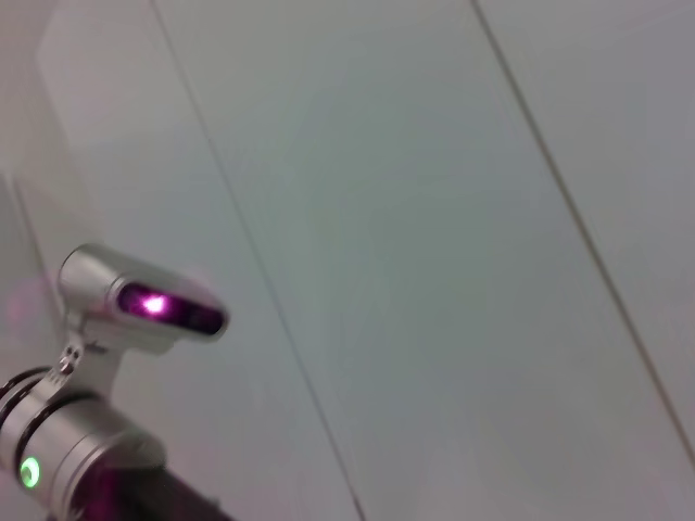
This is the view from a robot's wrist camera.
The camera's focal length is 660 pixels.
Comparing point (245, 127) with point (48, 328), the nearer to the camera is point (245, 127).
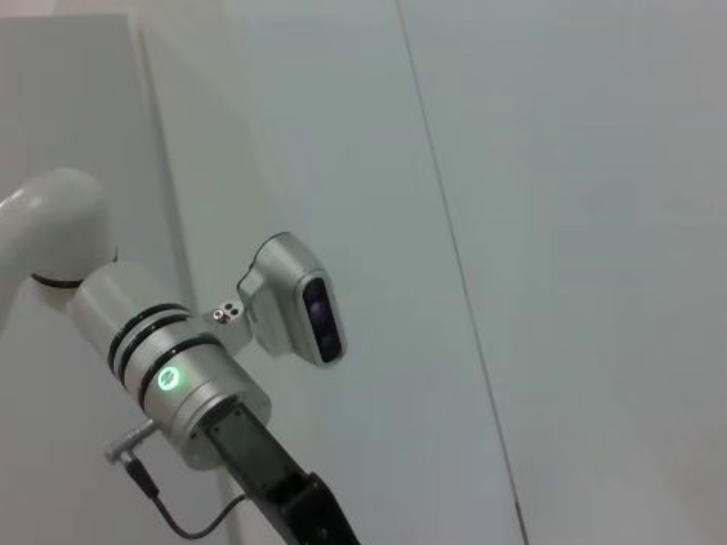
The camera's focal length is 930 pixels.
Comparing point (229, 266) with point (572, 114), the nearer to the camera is point (572, 114).
